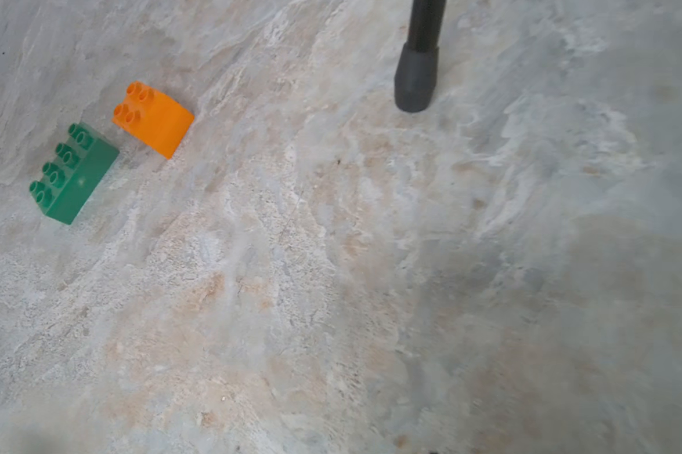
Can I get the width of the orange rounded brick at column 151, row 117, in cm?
3.1 cm
